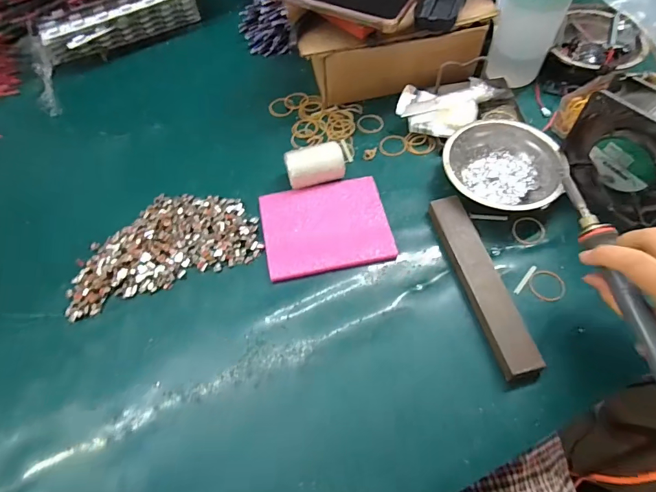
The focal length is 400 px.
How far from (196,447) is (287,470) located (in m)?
0.08

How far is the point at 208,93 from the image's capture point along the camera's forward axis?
583 mm

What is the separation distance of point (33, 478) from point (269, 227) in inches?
11.87

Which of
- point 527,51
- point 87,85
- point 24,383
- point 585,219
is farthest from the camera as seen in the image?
point 87,85

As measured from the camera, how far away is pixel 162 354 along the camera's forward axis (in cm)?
39.3

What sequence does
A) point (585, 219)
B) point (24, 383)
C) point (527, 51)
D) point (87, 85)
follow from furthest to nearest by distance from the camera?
point (87, 85), point (527, 51), point (24, 383), point (585, 219)

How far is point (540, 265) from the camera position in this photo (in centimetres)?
41.5

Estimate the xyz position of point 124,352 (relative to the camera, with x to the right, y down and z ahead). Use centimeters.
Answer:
(-20.0, 10.5, 39.5)

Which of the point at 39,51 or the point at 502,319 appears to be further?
the point at 39,51

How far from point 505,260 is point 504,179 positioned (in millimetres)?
103

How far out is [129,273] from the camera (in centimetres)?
42.3

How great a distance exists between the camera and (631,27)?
525 millimetres

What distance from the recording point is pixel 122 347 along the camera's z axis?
1.307ft

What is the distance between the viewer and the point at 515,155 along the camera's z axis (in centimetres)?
47.4

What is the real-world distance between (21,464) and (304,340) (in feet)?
0.87

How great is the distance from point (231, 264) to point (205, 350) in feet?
0.30

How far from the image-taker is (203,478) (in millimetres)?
341

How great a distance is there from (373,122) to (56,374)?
1.500 feet

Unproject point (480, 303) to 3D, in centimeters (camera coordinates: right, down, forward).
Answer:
(14.5, 5.3, 38.2)

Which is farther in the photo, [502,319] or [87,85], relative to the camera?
[87,85]

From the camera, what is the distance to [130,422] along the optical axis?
363 millimetres

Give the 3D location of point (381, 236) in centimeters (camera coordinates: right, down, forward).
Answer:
(5.9, -1.1, 43.4)

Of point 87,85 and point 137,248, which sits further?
point 87,85
